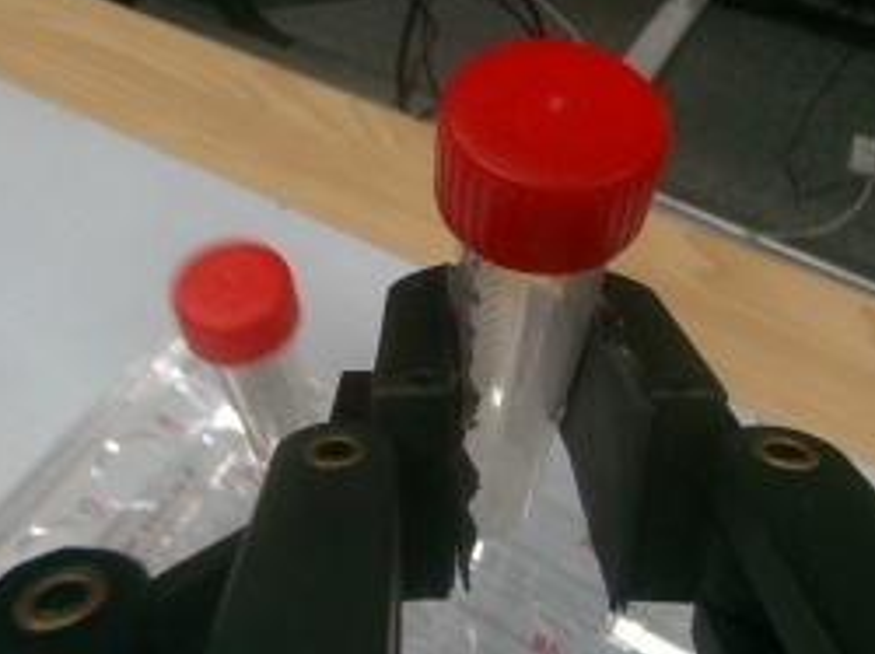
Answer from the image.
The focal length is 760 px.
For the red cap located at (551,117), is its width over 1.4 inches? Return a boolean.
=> false
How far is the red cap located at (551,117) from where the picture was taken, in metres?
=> ~0.06 metres
